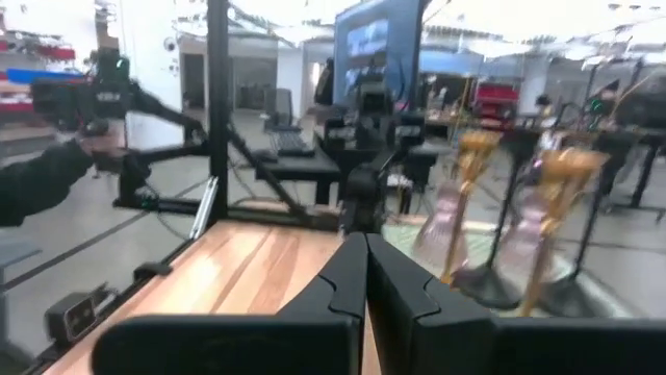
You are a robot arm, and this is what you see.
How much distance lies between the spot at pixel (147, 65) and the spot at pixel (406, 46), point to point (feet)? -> 12.5
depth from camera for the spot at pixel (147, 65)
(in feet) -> 12.9
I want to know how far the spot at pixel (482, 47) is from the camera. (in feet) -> 15.6
